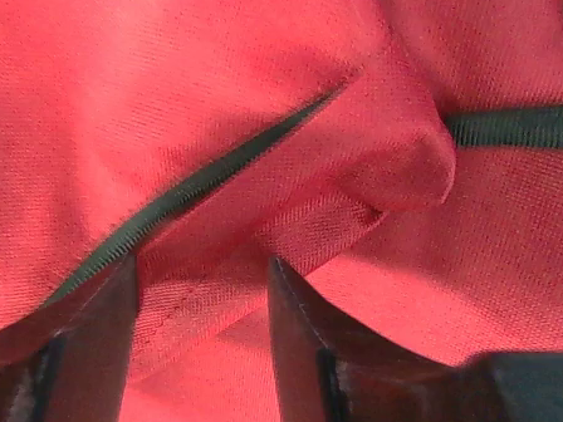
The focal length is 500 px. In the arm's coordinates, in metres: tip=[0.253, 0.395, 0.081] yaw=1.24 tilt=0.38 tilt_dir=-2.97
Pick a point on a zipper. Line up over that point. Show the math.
Zipper: at (185, 197)
Going straight down, the gripper lands at: (202, 265)
Offset right in the image: about -0.005 m
Offset up in the image: about 0.021 m
Image right, in the arm's axes = (cos(yaw), sin(yaw)) = (cos(1.24), sin(1.24)) = (0.325, 0.946)
Image up, in the arm's axes = (-sin(yaw), cos(yaw)) = (-0.946, 0.325)
Move = offset right * image right + offset up * image up = -0.005 * (0.325, 0.946) + 0.021 * (-0.946, 0.325) = (-0.021, 0.002) m
Goal = tip + move = (0.253, 0.395) + (-0.021, 0.002) = (0.232, 0.397) m
Length of the move = sqrt((-0.021)^2 + 0.002^2) = 0.021 m
Lined up before moving (within 0.02 m)? 0.021 >= 0.02, so no
